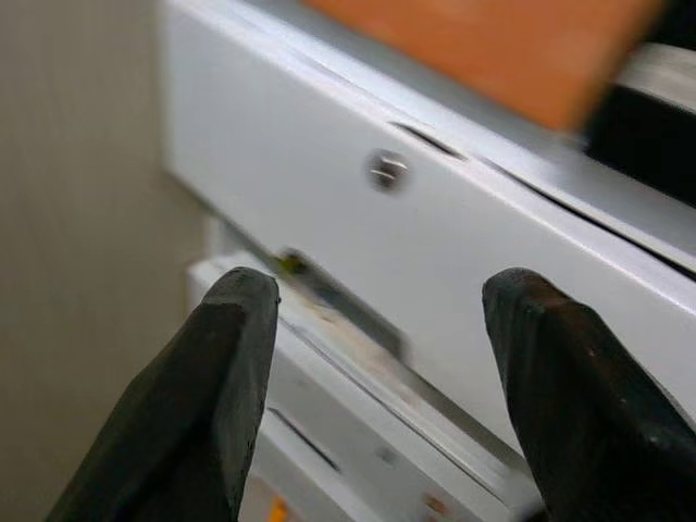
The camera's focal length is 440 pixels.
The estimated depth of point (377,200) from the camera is 25.4 cm.
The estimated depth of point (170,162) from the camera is 36.9 cm.
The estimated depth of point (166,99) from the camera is 32.9 cm.
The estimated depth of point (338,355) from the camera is 41.1 cm.
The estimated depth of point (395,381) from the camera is 39.0 cm.
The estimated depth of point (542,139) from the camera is 21.1 cm.
